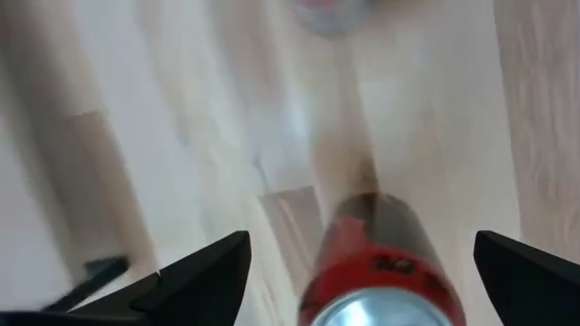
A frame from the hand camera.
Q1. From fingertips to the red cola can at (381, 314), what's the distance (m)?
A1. Approximately 0.022 m.

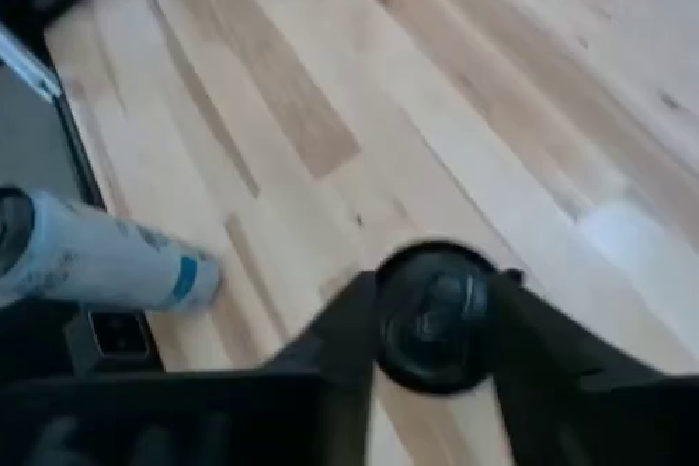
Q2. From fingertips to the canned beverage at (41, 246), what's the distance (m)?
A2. Approximately 0.235 m.

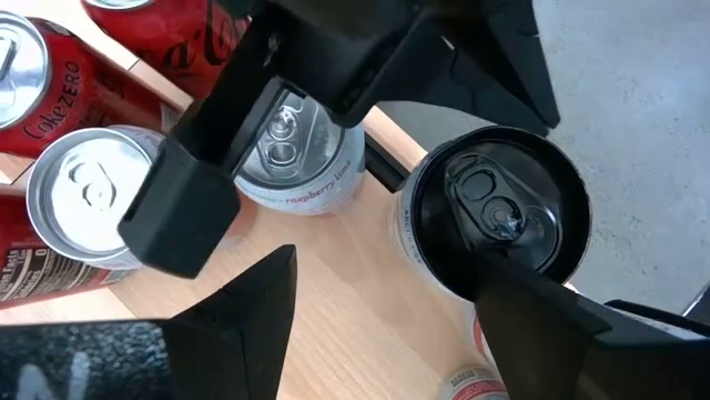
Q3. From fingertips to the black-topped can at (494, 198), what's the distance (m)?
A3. Approximately 0.037 m.

